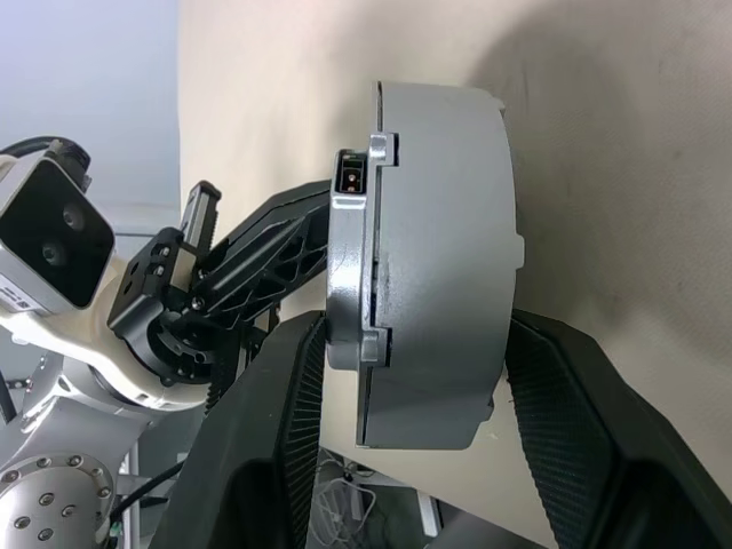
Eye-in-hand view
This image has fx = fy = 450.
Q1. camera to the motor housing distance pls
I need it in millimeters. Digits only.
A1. 80

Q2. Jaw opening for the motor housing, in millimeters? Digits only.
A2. 36

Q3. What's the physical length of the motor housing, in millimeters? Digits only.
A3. 80

